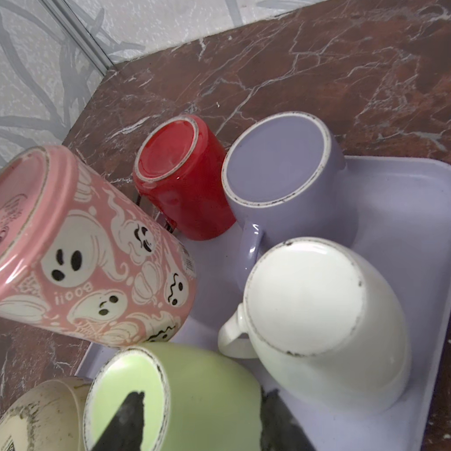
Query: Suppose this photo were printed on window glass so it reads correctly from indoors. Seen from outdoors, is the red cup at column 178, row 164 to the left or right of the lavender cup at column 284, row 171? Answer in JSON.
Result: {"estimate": "right"}
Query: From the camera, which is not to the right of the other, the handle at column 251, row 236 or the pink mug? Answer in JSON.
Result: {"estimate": "the pink mug"}
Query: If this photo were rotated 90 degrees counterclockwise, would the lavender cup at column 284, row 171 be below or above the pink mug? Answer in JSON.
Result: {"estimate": "above"}
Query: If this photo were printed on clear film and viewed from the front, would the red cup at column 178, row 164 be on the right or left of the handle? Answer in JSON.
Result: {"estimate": "left"}
